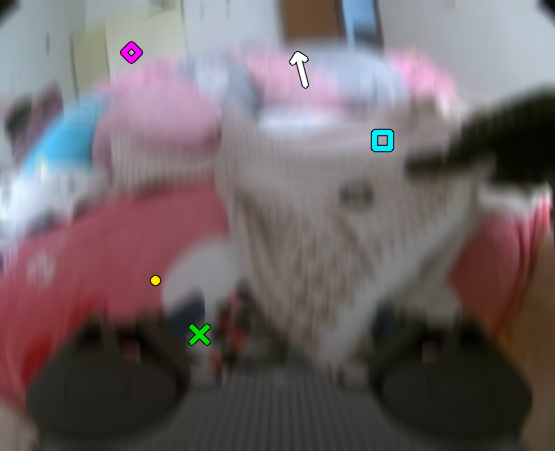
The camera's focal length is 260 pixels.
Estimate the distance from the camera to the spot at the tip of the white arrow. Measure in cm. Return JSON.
{"value_cm": 61.1}

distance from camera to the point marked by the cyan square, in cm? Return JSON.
{"value_cm": 49.4}

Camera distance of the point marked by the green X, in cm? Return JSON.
{"value_cm": 15.2}

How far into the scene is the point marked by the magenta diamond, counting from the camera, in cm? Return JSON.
{"value_cm": 155.6}

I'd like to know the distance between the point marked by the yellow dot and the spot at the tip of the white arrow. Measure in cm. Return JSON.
{"value_cm": 71.4}

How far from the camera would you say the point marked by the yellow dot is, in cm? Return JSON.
{"value_cm": 20.1}

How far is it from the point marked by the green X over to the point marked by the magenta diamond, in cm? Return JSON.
{"value_cm": 252.7}

